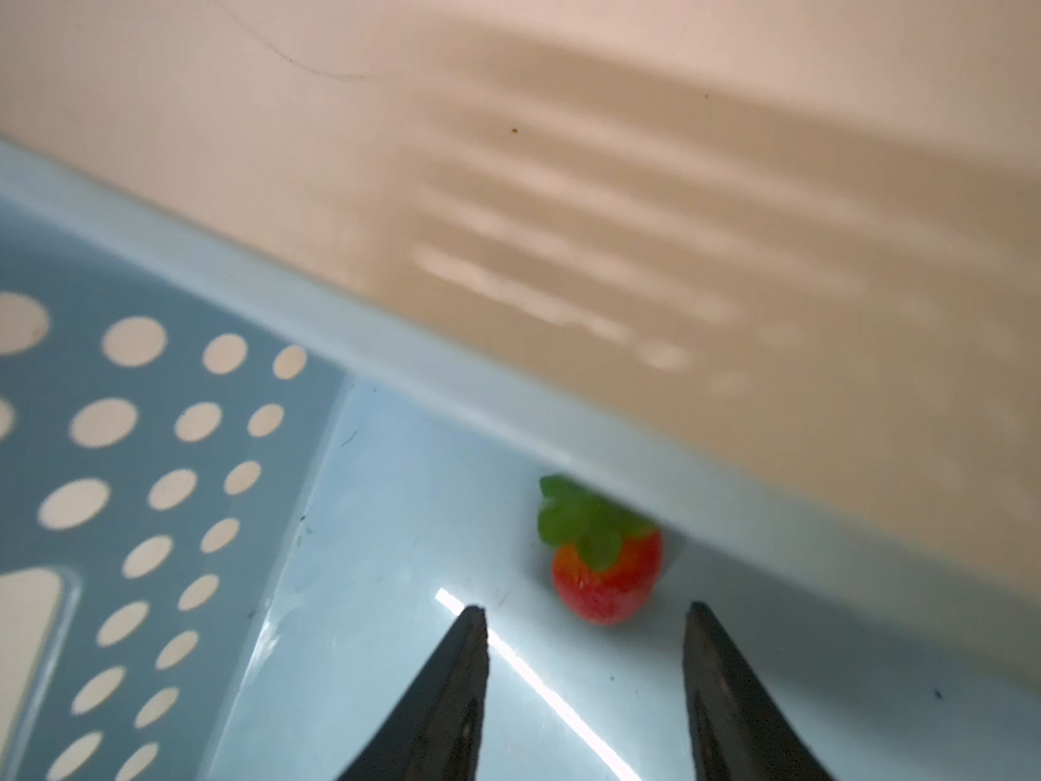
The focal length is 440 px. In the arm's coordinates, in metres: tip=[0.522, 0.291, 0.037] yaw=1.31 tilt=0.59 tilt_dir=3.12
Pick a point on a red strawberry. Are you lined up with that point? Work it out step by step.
Red strawberry: pixel (608, 560)
Where the gripper would land: (578, 619)
Error right in the picture ~ 0.008 m
Error up in the picture ~ 0.014 m
Picture right, in the arm's axes = (cos(yaw), sin(yaw)) = (cos(1.31), sin(1.31)) = (0.258, 0.966)
Picture up, in the arm's axes = (-sin(yaw), cos(yaw)) = (-0.966, 0.258)
Move = error right * picture right + error up * picture up = 0.008 * (0.258, 0.966) + 0.014 * (-0.966, 0.258) = (-0.011, 0.011) m
New position = tip + move = (0.522, 0.291) + (-0.011, 0.011) = (0.511, 0.302) m
Length of the move = sqrt((-0.011)**2 + 0.011**2) = 0.016 m
Lined up (within 0.02 m)? 0.016 < 0.02, so yes
